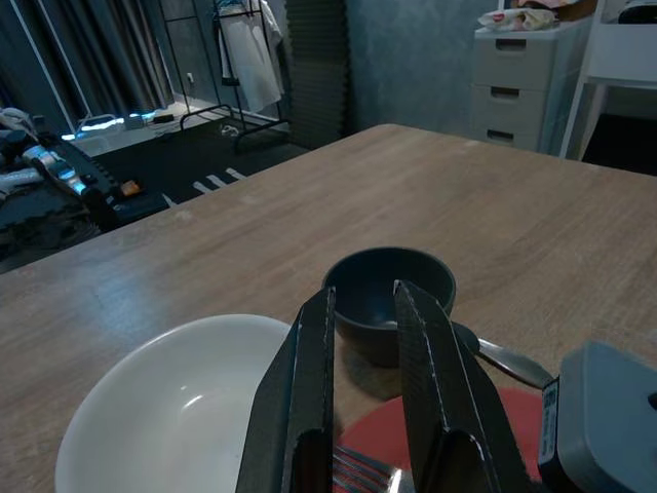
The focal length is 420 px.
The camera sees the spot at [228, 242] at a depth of 51 cm.
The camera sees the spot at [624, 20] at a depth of 107 cm.
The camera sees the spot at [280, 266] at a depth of 46 cm.
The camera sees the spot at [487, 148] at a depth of 68 cm.
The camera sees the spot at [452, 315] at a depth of 36 cm.
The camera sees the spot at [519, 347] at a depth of 33 cm.
